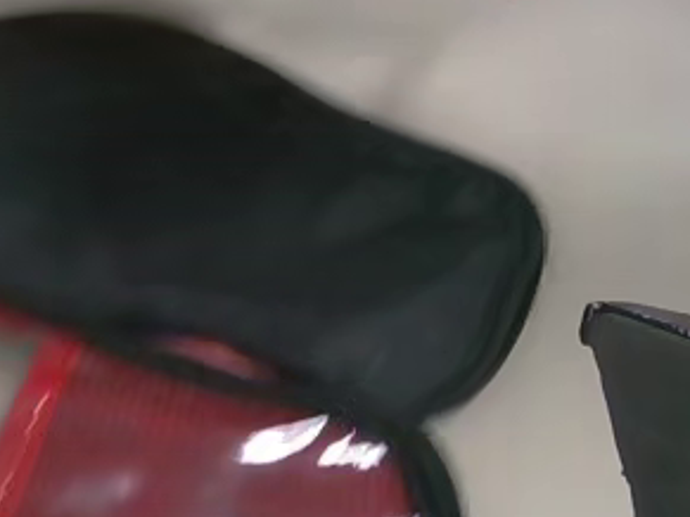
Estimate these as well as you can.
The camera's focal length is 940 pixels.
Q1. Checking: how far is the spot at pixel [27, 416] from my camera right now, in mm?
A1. 231 millimeters

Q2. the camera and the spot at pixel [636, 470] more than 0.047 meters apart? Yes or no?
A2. yes

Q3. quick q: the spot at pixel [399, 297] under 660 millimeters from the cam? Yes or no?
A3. yes

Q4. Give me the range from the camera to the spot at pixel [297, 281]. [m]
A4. 0.30 meters

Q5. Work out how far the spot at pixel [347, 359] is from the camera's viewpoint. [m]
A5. 0.28 meters

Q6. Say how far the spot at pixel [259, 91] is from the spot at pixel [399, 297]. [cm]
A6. 12 centimeters

